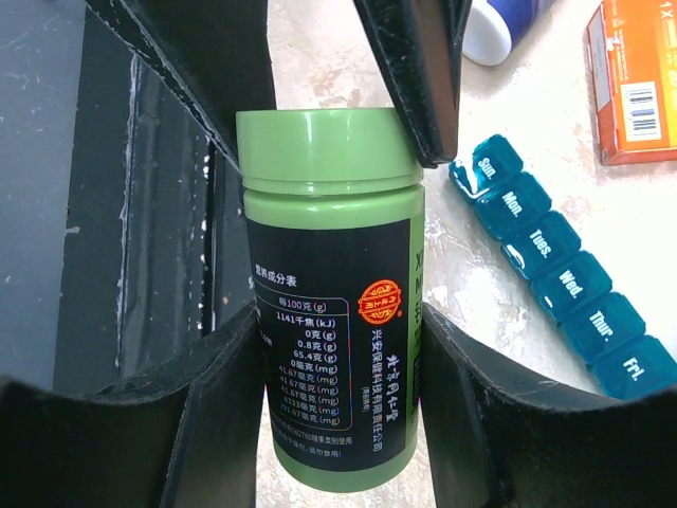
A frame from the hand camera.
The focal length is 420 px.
<question>Compare the depth of the orange box at x=630, y=32 and the green pill bottle at x=334, y=196; which is closer to the camera?</question>
<answer>the green pill bottle</answer>
<question>So which is further, the small round green cap at x=309, y=152 or the white-capped blue bottle at x=499, y=23?</question>
<answer>the white-capped blue bottle</answer>
<question>What would a ruler say the small round green cap at x=309, y=152 is, lengthwise?</question>
<answer>0.041 m</answer>
<question>Give me the width of the small round green cap at x=309, y=152, please.</question>
<answer>0.017 m</answer>
